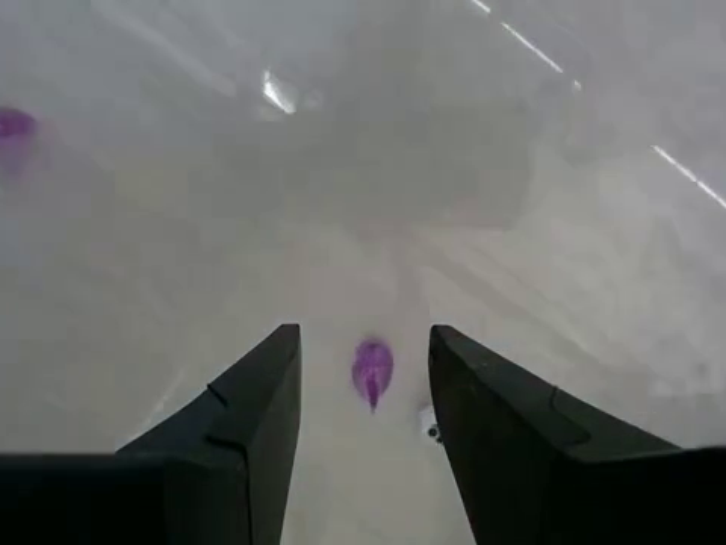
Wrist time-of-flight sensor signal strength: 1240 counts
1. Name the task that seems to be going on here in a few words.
Picking up a small object
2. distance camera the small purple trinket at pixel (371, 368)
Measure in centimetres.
18
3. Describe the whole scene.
Two black gripper fingers reach in from the bottom of the view over a pale, glossy surface. A small purple object with a pointed end lies between them, with a small white object with dark dots partly hidden by the right finger. Another purple object is cut off at the left edge, and bright streaks of light show on the surface near the top and right.
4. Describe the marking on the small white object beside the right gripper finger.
It has dark, round dots on it.
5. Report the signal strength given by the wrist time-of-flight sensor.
The signal strength is 1240 counts.
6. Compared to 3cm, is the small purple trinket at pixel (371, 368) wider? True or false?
False.
